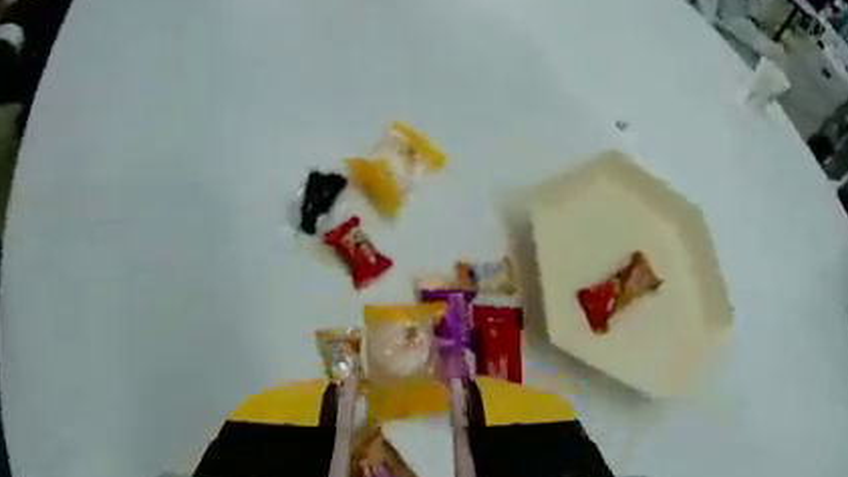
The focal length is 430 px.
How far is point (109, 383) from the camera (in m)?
0.194
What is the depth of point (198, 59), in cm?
35.8
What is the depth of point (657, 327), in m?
0.283
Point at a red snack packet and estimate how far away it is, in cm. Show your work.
Location: (367, 264)
Edges: (339, 225), (376, 278)
Size in pixels = √((376 - 339)² + (278 - 225)²) = 65 px
True size ≈ 4.2 cm
Distance = focal length · true size / size in pixels = 430 · 4.2 / 65 = 27.8 cm
